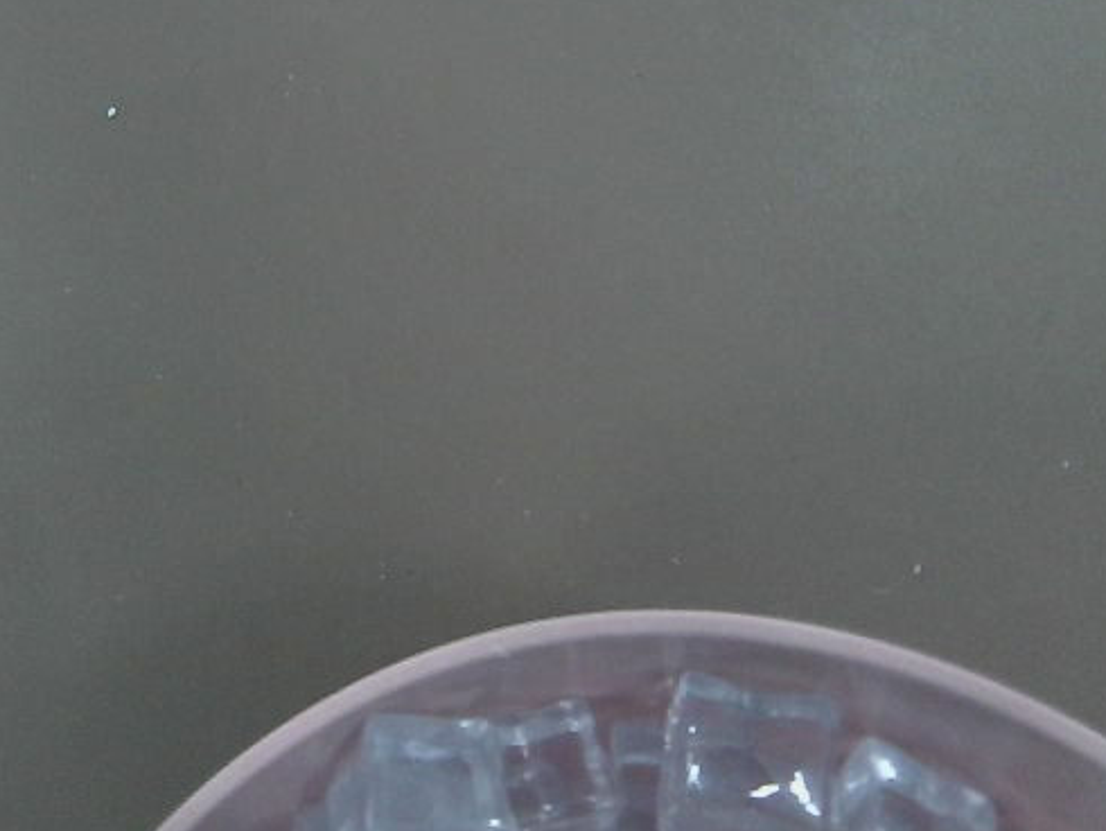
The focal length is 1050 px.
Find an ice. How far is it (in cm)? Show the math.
Position in the image: (743, 789)
Endpoints: (667, 757), (829, 782)
Apparent size = √((829 − 667)² + (782 − 757)²) = 164 px
Physical size ≈ 2.4 cm
Distance = focal length × physical size ÷ apparent size = 1050 × 2.4 ÷ 164 = 15.4 cm
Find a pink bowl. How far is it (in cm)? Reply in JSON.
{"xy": [1064, 782], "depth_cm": 14.9}
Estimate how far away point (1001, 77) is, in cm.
27.6
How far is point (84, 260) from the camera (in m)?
0.307
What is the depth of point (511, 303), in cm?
27.7
